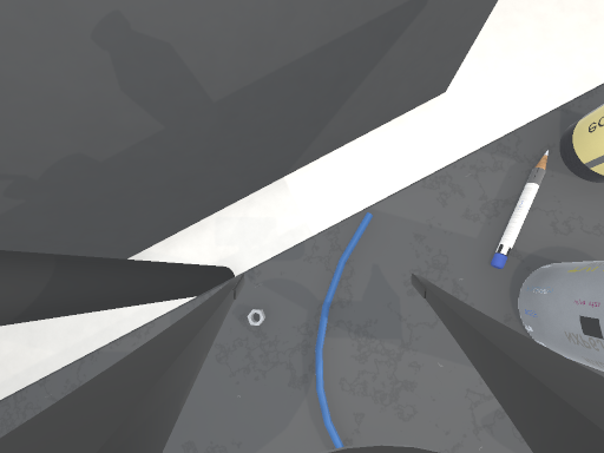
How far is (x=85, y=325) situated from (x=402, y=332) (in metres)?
1.194

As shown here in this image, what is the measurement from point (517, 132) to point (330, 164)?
78.3cm

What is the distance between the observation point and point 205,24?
1.364 ft

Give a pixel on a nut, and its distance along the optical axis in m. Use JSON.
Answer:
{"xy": [251, 316], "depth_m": 0.253}

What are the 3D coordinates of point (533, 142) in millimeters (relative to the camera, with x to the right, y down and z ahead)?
(212, -78, 248)

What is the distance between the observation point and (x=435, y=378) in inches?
8.98

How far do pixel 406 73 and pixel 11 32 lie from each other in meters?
0.785

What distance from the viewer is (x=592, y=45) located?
3.138 feet

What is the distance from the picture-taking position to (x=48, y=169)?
53.2 cm

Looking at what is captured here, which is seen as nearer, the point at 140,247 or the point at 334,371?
the point at 334,371

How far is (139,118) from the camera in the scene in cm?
51.7

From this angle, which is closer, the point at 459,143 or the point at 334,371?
the point at 334,371

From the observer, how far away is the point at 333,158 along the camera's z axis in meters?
1.019

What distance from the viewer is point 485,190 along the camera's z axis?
24.7 cm

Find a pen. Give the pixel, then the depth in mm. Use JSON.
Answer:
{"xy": [519, 214], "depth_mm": 231}

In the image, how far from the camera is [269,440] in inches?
9.38

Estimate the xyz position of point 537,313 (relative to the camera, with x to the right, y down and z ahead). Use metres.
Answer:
(0.176, 0.064, 0.202)

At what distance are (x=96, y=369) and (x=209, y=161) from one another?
1.809ft
